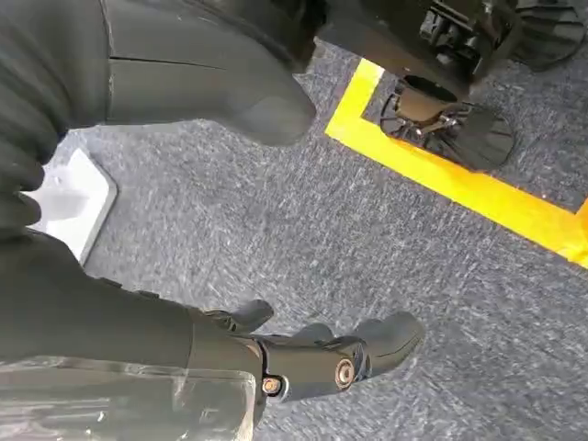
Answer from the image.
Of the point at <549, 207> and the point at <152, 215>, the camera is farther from the point at <152, 215>.
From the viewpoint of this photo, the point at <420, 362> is sixty-five centimetres away.
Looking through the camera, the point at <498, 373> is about fifty-eight centimetres away.
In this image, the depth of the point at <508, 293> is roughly fifty-nine centimetres.
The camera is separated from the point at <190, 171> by one hundred four centimetres.
